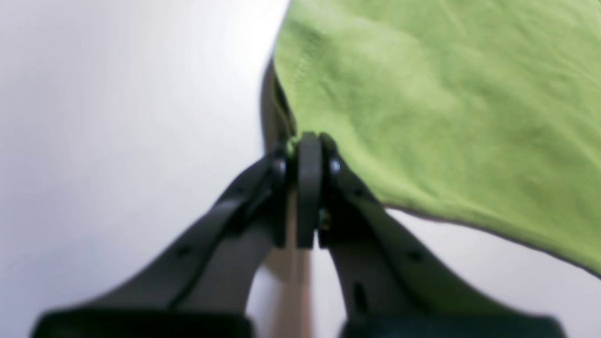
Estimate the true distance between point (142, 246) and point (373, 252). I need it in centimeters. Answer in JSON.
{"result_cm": 9.8}

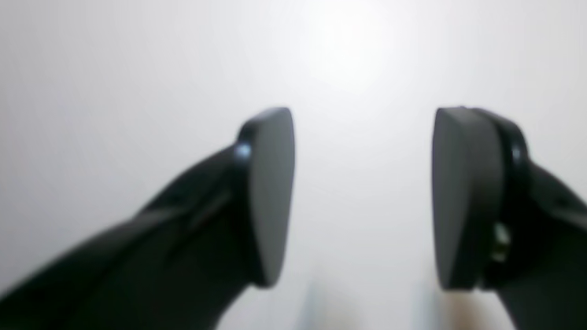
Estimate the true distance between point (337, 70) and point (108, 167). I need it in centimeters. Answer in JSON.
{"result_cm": 11.9}

